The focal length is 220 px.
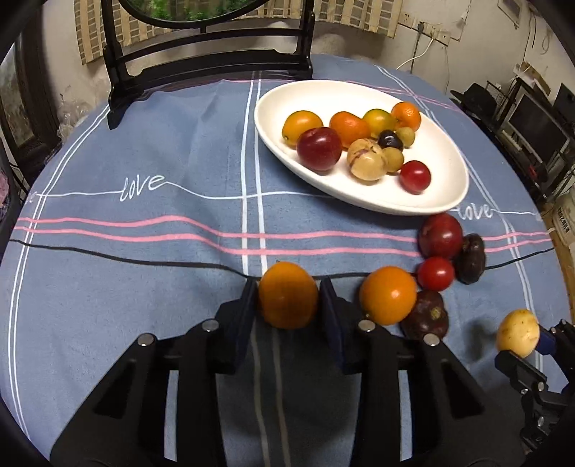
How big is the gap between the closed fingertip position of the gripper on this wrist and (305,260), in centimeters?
3.1

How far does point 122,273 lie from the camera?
13.6 centimetres

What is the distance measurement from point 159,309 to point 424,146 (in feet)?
1.132

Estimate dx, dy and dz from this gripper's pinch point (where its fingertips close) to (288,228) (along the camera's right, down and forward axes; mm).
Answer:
(1, -34, 40)

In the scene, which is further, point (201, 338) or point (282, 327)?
point (282, 327)

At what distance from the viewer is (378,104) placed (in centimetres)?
27.6

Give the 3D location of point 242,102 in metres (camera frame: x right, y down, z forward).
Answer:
(-0.064, -0.181, 0.277)

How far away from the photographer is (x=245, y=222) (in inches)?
6.75

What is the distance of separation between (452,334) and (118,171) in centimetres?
36.6

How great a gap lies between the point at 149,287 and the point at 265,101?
0.723 feet

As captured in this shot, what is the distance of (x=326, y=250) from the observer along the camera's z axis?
16.1 centimetres

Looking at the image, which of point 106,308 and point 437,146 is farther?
point 437,146

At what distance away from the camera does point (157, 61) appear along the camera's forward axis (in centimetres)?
67.5

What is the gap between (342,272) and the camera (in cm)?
15.3

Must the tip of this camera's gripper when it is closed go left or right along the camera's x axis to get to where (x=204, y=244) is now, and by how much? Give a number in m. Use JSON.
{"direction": "left", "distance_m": 0.056}

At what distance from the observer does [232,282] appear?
5.33 inches

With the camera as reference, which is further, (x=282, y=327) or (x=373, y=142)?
(x=373, y=142)

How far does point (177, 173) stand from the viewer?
19.0 cm

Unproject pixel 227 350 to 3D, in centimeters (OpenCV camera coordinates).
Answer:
(-2.1, 4.4, 6.9)

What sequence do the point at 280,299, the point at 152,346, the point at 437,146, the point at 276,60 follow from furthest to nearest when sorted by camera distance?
the point at 276,60
the point at 437,146
the point at 280,299
the point at 152,346

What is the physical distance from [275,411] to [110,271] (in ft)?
0.521

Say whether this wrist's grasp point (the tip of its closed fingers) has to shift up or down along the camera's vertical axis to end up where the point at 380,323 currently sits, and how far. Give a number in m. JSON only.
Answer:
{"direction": "down", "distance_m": 0.024}

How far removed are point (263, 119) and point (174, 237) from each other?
0.478 ft

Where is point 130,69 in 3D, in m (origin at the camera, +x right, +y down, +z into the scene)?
(-0.771, -0.778, 0.660)

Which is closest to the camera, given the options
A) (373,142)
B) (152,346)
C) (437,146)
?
(152,346)

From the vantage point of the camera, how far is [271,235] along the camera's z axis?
6.56 inches

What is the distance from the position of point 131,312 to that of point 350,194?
0.178 meters
